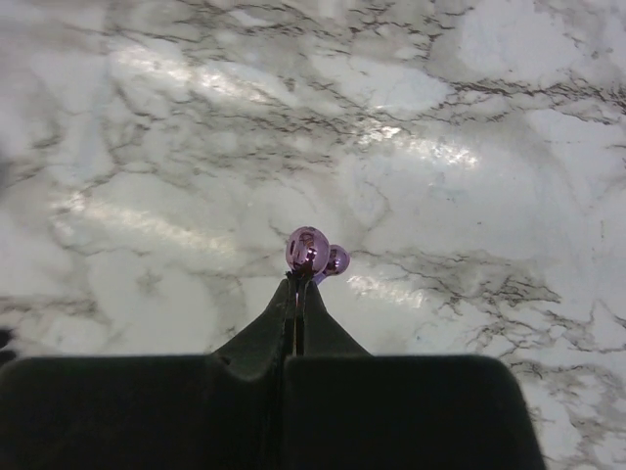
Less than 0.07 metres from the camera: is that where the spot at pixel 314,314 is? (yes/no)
No.

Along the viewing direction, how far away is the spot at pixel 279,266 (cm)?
22.8 centimetres.

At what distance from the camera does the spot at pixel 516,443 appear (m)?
0.029 metres.

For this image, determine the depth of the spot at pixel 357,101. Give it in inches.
8.2 inches.

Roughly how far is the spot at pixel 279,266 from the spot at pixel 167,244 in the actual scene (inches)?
2.6 inches.

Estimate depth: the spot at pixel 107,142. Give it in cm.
21.0 centimetres.

